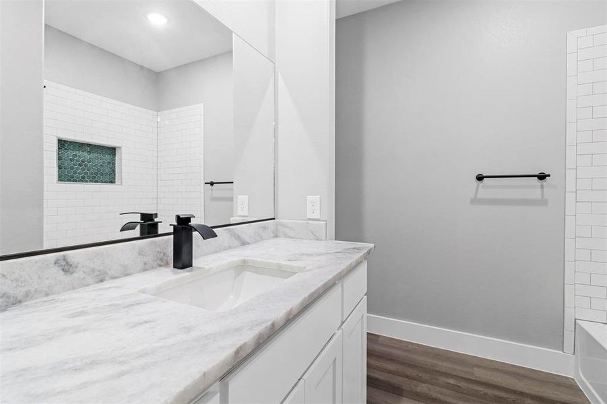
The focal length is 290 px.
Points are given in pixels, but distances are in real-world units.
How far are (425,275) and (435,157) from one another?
86 centimetres

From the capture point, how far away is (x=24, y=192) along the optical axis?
0.68m

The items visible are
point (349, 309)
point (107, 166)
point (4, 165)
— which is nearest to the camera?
point (4, 165)

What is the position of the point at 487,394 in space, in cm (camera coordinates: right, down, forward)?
(100, 105, 157)

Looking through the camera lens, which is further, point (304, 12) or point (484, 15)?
point (484, 15)

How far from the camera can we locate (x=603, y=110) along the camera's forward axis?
1636mm

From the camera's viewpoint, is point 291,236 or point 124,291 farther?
point 291,236

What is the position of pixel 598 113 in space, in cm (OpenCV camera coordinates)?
(168, -50, 165)

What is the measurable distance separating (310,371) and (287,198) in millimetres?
1016

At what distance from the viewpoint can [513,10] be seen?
6.03 feet

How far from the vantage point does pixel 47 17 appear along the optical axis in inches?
28.5

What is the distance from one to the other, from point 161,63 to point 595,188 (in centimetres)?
230

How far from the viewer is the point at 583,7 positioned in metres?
1.68

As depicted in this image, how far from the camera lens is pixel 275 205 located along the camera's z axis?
168 centimetres

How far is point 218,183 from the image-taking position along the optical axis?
126 centimetres

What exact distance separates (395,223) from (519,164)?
857 millimetres

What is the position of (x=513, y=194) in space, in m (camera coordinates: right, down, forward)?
(1.34, -0.05, 1.84)

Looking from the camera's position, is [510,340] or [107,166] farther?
[510,340]

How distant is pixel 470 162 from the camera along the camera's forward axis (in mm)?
1959

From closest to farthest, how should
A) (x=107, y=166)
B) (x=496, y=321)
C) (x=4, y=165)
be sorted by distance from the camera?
(x=4, y=165)
(x=107, y=166)
(x=496, y=321)

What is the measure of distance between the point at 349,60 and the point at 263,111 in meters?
1.14

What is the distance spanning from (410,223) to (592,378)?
4.04 feet

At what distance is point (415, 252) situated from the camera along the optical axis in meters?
2.14
